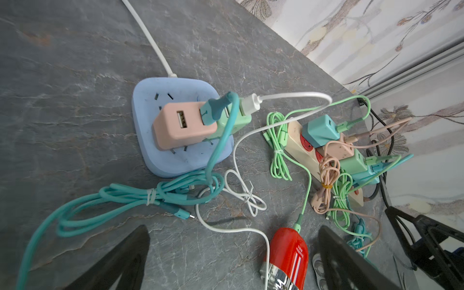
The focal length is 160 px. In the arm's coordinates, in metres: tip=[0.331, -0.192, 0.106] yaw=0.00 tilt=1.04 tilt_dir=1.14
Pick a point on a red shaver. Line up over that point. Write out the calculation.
Red shaver: at (289, 251)
Where the gripper would land: (184, 230)
Error right in the image ~ 0.120 m
Error up in the image ~ -0.023 m
Image right, in the arm's axes = (cos(yaw), sin(yaw)) = (cos(0.00), sin(0.00)) = (1.000, 0.000)
Image up, in the arm's axes = (-sin(yaw), cos(yaw)) = (0.000, 1.000)
Move = error right * image right + error up * image up = 0.120 * (1.000, 0.000) + (-0.023) * (0.000, 1.000) = (0.120, -0.023) m
Target = tip + move = (0.331, -0.192) + (0.120, -0.023) = (0.451, -0.215) m
Length of the move = sqrt(0.120**2 + (-0.023)**2) = 0.122 m
Lined up to begin with (within 0.02 m)? 0.122 >= 0.02, so no
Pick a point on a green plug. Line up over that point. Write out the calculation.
Green plug: at (298, 221)
Where the gripper would land: (184, 230)
Error right in the image ~ 0.159 m
Error up in the image ~ 0.007 m
Image right, in the arm's axes = (cos(yaw), sin(yaw)) = (cos(0.00), sin(0.00)) = (1.000, 0.000)
Image up, in the arm's axes = (-sin(yaw), cos(yaw)) = (0.000, 1.000)
Move = error right * image right + error up * image up = 0.159 * (1.000, 0.000) + 0.007 * (0.000, 1.000) = (0.159, 0.007) m
Target = tip + move = (0.331, -0.192) + (0.159, 0.007) = (0.490, -0.185) m
Length of the move = sqrt(0.159**2 + 0.007**2) = 0.159 m
Lined up to begin with (within 0.02 m)? 0.159 >= 0.02, so no
